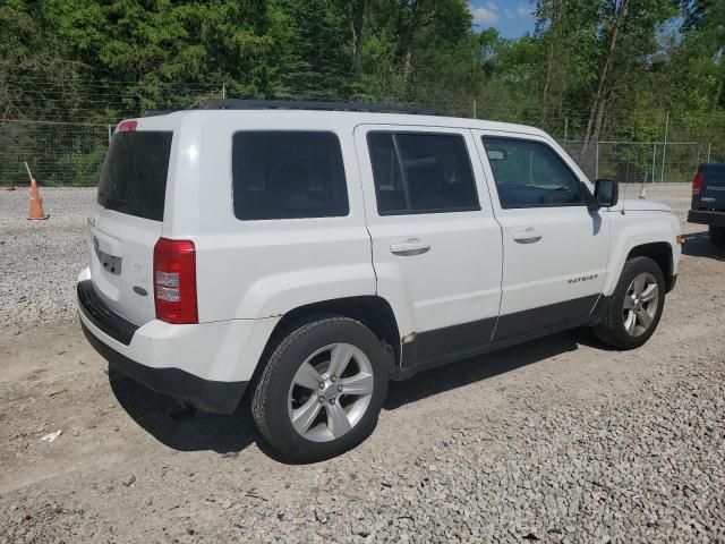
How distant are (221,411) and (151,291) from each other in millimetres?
706

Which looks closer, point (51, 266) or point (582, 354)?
point (582, 354)

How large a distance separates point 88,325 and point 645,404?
365 centimetres

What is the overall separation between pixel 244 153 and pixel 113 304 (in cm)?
118

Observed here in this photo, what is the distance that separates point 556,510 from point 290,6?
35655 mm

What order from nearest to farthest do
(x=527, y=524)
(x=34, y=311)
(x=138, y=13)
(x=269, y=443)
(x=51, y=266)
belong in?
(x=527, y=524) < (x=269, y=443) < (x=34, y=311) < (x=51, y=266) < (x=138, y=13)

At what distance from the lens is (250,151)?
10.4ft

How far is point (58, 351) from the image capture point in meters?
5.01

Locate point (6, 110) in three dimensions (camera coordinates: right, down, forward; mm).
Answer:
(-11207, -5078, 19422)

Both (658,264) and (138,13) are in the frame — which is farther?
(138,13)

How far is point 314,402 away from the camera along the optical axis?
3.41m

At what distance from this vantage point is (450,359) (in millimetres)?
4039

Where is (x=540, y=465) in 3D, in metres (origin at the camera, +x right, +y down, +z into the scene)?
(0.99, 1.07, 3.44)

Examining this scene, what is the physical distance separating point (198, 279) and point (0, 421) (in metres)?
1.99

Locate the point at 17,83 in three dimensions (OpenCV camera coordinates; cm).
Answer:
(-1147, -627, 2053)

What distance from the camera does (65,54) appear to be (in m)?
22.4

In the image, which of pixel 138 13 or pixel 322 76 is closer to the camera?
pixel 138 13

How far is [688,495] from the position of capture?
3154 millimetres

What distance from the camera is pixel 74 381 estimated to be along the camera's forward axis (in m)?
4.48

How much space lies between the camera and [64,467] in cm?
339

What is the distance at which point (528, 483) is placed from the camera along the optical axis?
3.26 meters

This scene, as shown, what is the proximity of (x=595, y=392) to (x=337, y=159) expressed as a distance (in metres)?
2.55

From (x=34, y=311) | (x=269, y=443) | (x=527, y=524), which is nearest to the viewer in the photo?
(x=527, y=524)
